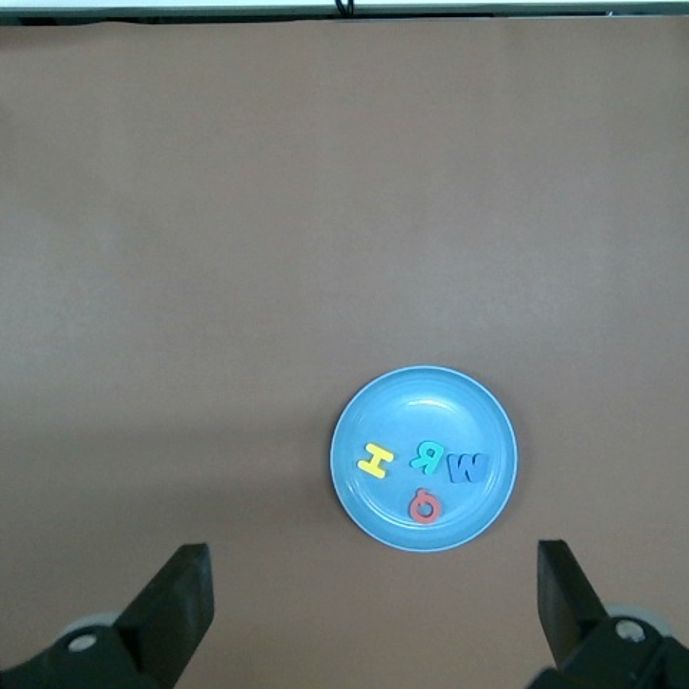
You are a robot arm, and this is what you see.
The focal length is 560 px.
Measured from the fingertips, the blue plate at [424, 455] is 443mm away.
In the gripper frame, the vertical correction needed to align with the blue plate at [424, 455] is 109mm down.
